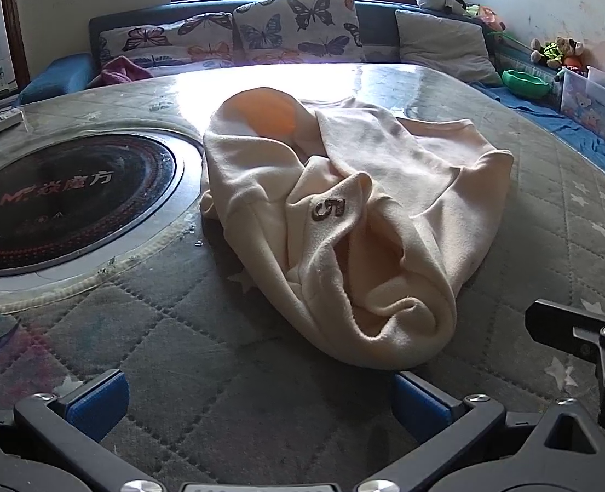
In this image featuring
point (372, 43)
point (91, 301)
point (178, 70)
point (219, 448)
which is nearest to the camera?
point (219, 448)

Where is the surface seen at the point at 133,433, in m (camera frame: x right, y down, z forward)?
(-0.070, 0.078, 0.147)

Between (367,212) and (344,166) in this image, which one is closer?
(367,212)

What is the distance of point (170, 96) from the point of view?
49.8 centimetres

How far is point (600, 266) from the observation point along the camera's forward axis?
257 mm

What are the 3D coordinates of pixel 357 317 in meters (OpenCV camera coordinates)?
(0.026, 0.033, 0.186)

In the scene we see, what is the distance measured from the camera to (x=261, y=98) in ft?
1.07

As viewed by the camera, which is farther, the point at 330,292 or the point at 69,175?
the point at 69,175

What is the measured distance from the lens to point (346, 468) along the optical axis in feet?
0.47

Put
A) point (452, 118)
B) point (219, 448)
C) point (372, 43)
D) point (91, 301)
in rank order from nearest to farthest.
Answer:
point (219, 448), point (91, 301), point (452, 118), point (372, 43)

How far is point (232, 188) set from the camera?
0.22 metres

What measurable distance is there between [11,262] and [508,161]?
1.259ft

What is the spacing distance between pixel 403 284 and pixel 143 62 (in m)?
1.72

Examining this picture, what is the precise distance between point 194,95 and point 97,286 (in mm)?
358

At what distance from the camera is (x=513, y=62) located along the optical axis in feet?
6.59

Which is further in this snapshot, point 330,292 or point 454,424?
point 330,292

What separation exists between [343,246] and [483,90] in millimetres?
2000

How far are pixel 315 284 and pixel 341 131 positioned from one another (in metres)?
0.20

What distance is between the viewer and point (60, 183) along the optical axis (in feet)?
1.04

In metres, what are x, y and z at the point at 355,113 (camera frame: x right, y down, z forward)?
(0.053, -0.129, 0.381)

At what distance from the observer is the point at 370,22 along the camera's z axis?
1.91 metres

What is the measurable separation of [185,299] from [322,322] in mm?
82

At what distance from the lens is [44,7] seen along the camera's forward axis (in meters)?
1.42
